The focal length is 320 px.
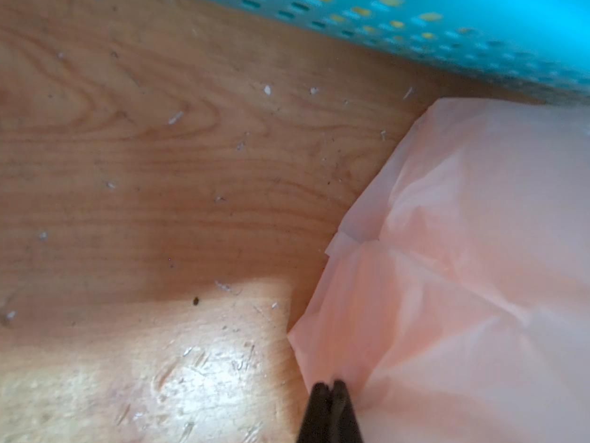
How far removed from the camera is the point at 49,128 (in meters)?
0.100

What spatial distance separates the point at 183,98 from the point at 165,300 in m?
0.066

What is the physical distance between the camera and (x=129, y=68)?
10.3 cm

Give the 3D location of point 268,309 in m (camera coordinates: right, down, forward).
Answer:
(-0.010, 0.033, 0.133)

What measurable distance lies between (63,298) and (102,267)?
1.4 cm

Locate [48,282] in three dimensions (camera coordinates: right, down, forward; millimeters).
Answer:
(-75, 17, 107)

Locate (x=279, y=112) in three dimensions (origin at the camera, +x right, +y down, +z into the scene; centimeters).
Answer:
(-0.5, -3.8, 12.0)

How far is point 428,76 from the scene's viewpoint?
0.138 m

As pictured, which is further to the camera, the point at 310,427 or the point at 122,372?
the point at 122,372

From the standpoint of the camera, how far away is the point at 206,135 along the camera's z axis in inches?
4.47

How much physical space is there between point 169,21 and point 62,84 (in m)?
0.036

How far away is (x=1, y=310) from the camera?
10.5 cm

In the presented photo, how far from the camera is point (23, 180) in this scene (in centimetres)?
10.1

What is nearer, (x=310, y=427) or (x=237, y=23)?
(x=310, y=427)

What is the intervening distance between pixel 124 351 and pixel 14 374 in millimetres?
29

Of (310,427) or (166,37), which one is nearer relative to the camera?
(310,427)

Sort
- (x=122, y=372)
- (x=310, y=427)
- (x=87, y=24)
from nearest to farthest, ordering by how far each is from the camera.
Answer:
(x=310, y=427), (x=87, y=24), (x=122, y=372)

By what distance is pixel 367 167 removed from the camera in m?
0.136

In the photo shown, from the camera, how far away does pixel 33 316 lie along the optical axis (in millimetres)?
107

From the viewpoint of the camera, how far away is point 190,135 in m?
0.112

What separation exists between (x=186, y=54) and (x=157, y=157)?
0.033 meters

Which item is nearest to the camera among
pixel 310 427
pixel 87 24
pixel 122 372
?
pixel 310 427
